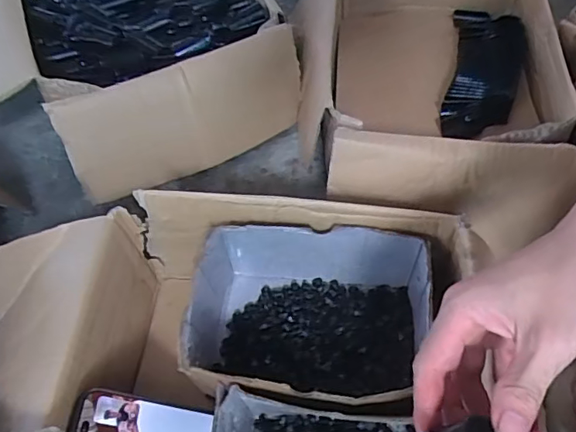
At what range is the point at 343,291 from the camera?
0.55m

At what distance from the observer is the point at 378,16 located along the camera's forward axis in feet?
2.60

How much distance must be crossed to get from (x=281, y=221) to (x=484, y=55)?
0.41m

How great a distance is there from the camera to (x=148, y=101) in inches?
24.28

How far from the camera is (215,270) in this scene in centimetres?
51.2

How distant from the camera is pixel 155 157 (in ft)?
2.14

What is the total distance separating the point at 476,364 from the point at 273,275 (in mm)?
280

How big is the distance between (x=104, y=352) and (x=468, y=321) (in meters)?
0.32

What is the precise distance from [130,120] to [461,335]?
474 mm

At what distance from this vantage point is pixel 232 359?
1.660 feet

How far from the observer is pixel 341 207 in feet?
1.57

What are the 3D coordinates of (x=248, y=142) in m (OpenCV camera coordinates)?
(-0.053, -0.098, 0.693)

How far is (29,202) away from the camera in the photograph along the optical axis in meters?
0.67

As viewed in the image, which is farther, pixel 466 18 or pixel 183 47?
pixel 466 18

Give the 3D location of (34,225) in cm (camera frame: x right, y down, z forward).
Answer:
(-31.2, 1.2, 65.5)

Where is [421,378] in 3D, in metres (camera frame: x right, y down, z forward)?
(0.075, 0.091, 0.285)

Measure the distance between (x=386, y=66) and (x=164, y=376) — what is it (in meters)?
0.57

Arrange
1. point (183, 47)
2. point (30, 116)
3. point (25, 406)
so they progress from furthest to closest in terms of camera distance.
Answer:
point (30, 116), point (183, 47), point (25, 406)

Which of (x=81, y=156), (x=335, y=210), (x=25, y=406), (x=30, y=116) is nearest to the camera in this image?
(x=25, y=406)

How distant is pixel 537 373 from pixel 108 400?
0.32m

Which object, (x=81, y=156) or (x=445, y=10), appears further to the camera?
(x=445, y=10)

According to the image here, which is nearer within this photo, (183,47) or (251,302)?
(251,302)

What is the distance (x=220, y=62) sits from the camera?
62.3cm
